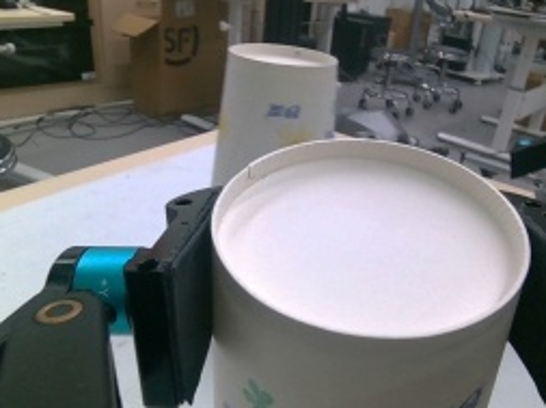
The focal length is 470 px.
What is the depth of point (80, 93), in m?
2.628
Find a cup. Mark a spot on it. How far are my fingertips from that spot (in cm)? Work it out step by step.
Where the fingertips would meet: at (350, 248), depth ≈ 11.4 cm
Cup: at (365, 251), depth ≈ 8.6 cm
Ahead = object depth - fingertip depth = 8.6 - 11.4 = -2.8 cm
Right of the fingertips ≈ 0.0 cm
Down from the fingertips ≈ -0.1 cm
Straight-line distance = √(ahead² + right² + down²) = √((-2.8)² + 0.0² + (-0.1)²) = 2.8 cm
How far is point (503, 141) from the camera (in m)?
2.632
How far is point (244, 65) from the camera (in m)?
0.212
